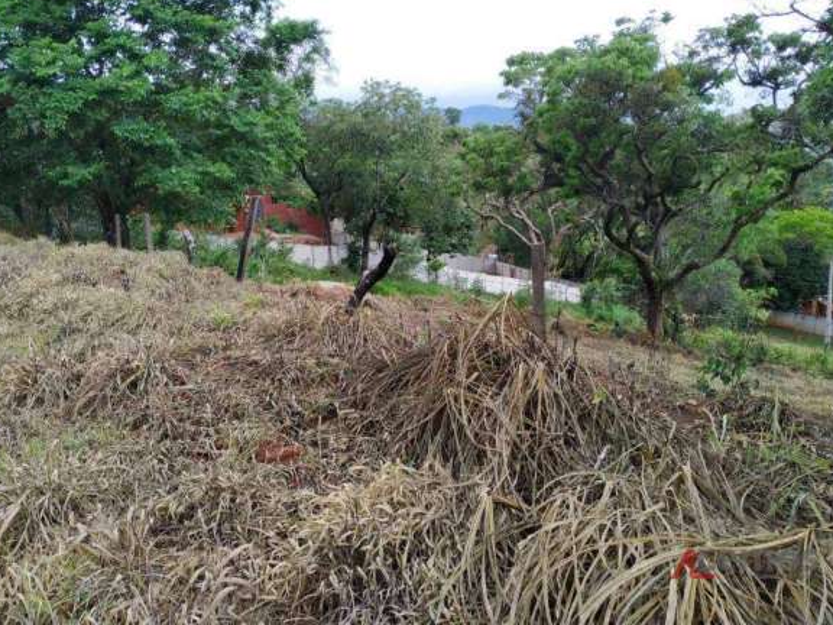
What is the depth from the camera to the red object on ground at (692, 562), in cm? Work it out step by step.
Edges: (671, 574), (712, 575)
Actual size across the view ≈ 11.4 cm
Size in pixels = √((712 − 671)² + (575 − 574)²) = 41 px
Focal length ≈ 640 px
Depth = focal length × actual size / size in pixels = 640 × 11.4 / 41 = 178.0 cm
